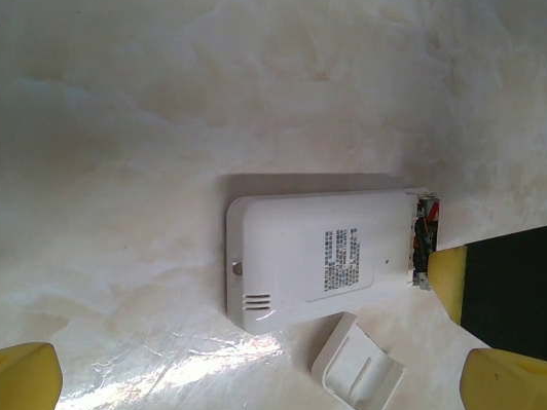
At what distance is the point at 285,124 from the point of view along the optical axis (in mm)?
174

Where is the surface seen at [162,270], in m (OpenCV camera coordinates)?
(-0.041, 0.024, 0.147)

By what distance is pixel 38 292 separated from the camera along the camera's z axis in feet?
0.407

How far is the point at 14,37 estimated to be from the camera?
0.116 metres

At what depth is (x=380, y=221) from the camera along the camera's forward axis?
18.6 centimetres

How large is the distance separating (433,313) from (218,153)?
17.2cm

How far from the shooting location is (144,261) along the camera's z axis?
0.143 metres

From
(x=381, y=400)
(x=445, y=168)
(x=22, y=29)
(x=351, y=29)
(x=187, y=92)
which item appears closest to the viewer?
(x=22, y=29)

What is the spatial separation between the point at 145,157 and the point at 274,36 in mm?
74

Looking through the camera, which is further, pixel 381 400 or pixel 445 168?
pixel 445 168

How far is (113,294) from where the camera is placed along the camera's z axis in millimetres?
138

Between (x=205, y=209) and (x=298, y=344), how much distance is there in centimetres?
8.1

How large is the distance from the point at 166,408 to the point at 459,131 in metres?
0.217

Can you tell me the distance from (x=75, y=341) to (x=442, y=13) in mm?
240

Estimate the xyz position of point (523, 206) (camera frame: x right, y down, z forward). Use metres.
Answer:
(0.183, 0.001, 0.301)

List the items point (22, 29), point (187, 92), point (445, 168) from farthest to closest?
point (445, 168) > point (187, 92) > point (22, 29)

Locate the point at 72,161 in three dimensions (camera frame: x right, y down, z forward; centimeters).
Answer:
(-6.5, -1.4, 12.7)

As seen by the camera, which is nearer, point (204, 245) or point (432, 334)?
point (204, 245)

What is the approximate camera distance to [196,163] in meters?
0.152

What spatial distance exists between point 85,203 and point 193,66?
63 millimetres

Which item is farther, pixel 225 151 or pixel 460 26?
pixel 460 26

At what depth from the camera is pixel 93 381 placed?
13.5 centimetres

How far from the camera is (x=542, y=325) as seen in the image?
0.495ft
